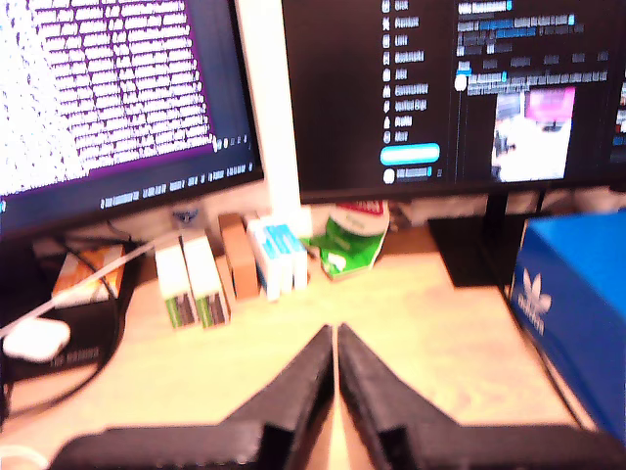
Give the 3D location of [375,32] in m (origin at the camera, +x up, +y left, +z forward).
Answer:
(0.212, -0.051, 0.445)

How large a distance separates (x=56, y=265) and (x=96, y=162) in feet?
0.759

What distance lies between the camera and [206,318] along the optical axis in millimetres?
508

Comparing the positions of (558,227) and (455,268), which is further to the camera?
(455,268)

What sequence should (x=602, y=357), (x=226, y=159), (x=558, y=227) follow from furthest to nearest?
(x=226, y=159) > (x=558, y=227) > (x=602, y=357)

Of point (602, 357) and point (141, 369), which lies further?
point (141, 369)

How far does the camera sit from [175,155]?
0.500 m

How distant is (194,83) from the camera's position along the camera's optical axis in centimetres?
48.3

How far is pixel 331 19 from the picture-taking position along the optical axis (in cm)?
43.9

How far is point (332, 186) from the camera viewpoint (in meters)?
0.518

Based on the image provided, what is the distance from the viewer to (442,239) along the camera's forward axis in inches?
25.16

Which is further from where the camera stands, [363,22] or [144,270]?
[144,270]

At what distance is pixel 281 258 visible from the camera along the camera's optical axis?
1.772ft

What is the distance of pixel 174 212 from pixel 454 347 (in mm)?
407

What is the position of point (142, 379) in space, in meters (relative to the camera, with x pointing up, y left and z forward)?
(-0.137, 0.184, 0.451)

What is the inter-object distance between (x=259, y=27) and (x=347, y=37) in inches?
5.26

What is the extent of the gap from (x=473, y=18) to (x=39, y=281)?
58.1 cm

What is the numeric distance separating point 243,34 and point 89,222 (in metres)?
0.271

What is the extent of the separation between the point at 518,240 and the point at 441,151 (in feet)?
0.679

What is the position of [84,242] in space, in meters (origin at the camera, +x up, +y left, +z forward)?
(0.002, 0.314, 0.583)

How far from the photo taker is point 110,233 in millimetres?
611

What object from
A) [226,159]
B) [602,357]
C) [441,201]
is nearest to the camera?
[602,357]

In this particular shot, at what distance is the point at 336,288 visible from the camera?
1.854ft
